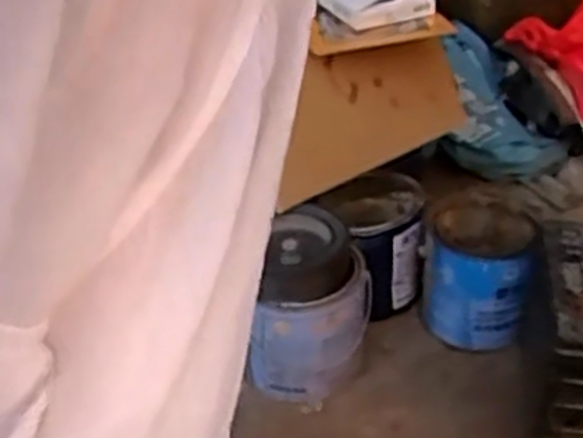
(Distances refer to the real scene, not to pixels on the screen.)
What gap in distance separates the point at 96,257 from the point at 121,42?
0.057 m

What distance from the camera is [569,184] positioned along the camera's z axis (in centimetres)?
148.3

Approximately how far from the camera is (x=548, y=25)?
1.582m

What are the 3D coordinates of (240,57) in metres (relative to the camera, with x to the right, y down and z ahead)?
(-0.013, -0.042, 0.234)

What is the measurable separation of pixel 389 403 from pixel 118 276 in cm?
85.3

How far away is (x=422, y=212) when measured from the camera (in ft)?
3.806

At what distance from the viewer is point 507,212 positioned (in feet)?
3.851

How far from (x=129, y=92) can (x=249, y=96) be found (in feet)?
0.113

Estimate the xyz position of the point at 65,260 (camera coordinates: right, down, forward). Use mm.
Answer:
(-55, 10, 229)

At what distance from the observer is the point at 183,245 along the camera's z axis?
0.244 meters

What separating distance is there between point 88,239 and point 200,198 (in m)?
0.031

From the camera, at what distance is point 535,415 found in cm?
105.8

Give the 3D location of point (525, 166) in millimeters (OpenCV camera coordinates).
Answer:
(397, -90, 1464)

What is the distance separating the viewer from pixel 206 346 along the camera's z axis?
0.257 m

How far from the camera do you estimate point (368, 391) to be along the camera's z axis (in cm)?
106.4

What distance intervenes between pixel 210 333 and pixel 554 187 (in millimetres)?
1315

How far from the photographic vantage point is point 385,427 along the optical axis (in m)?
1.030

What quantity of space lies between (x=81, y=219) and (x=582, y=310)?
2.534ft
